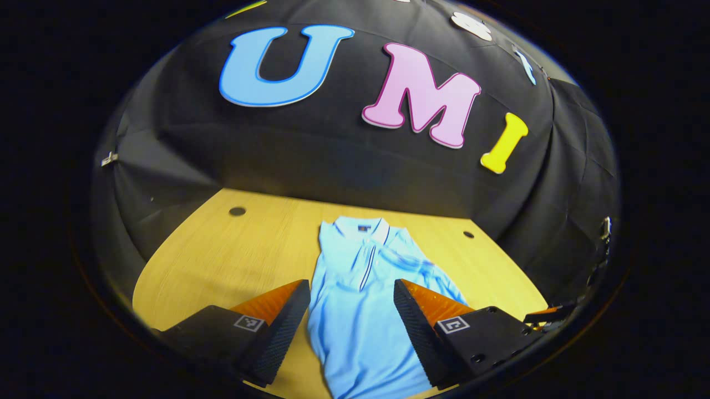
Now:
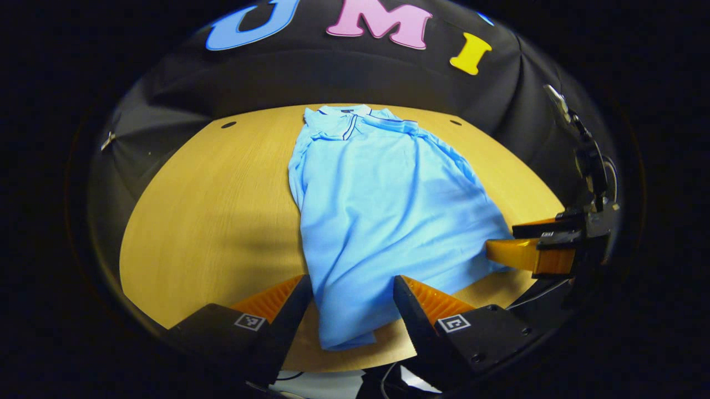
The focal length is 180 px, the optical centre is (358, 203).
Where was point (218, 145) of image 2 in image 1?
[221, 249]
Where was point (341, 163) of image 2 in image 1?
[355, 331]
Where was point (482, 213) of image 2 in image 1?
hidden
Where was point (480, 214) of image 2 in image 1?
hidden
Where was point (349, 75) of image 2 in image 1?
[374, 179]
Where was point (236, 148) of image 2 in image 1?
[242, 270]
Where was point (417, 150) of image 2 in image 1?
hidden
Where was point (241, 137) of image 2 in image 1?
[247, 250]
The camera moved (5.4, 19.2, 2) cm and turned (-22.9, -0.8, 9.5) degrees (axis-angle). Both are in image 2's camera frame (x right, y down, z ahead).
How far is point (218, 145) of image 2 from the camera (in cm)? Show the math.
In image 1: (221, 249)
Lens distortion: too large to triangulate
Depth by eye ≈ 30.1 cm
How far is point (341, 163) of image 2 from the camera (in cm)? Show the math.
In image 1: (355, 331)
Lens distortion: too large to triangulate
Depth by eye ≈ 26.1 cm
